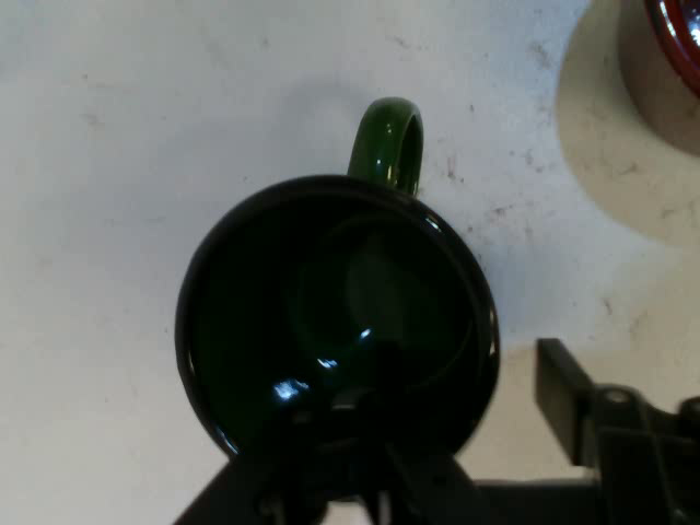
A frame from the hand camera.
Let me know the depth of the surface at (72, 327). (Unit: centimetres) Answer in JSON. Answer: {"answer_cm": 29.3}
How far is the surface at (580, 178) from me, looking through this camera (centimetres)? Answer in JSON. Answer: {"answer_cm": 23.9}
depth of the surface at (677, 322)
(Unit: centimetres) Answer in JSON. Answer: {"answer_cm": 23.4}
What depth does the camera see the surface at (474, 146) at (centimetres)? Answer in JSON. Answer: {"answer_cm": 24.7}
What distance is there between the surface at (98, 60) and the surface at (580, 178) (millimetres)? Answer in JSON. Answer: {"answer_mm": 201}
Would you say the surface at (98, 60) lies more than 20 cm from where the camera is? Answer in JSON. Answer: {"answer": true}
